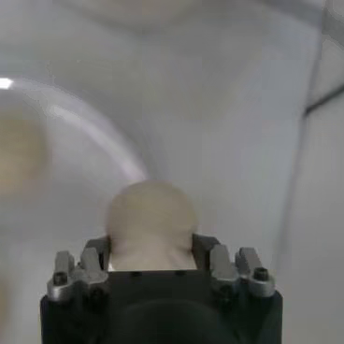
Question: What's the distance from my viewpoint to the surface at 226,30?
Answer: That's 43.7 cm.

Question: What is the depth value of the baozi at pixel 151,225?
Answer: It's roughly 22.6 cm from the lens.

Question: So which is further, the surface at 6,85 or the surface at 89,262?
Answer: It would be the surface at 6,85.

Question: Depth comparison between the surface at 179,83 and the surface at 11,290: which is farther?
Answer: Probably the surface at 179,83.

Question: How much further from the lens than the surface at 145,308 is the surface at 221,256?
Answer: About 5.4 cm further away.

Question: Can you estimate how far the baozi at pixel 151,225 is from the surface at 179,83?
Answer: roughly 23.6 cm

